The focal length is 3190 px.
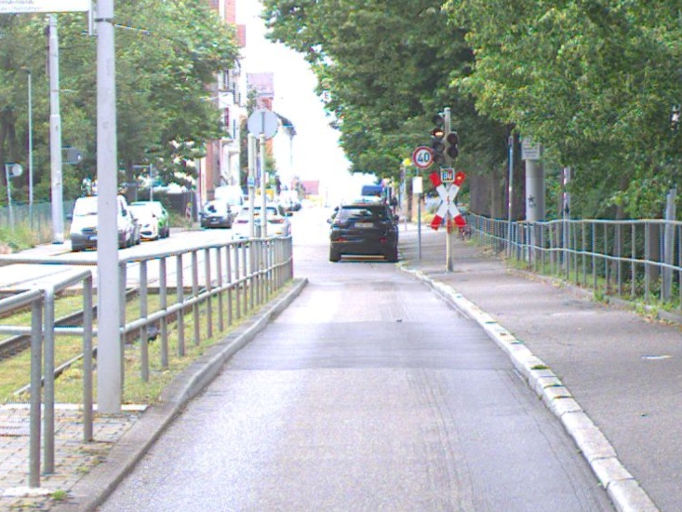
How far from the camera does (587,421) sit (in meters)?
19.1

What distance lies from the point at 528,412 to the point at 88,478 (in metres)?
5.44

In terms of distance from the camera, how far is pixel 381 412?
788 inches

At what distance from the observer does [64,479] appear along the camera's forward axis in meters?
14.5

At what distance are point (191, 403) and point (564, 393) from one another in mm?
3204

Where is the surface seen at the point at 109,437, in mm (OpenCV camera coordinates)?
(-1263, 980, 17451)

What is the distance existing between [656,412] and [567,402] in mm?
2153

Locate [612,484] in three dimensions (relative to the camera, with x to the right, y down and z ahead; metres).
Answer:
(1.36, 1.14, 15.96)

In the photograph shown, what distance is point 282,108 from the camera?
215 ft

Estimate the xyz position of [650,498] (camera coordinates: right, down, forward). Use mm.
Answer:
(1441, 1122, 14811)

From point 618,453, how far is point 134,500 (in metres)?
3.28

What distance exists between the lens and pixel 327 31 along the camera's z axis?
257 feet

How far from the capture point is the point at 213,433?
60.6 ft

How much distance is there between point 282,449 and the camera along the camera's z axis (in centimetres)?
1769

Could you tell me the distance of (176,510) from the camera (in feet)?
48.0

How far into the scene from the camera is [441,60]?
6460cm
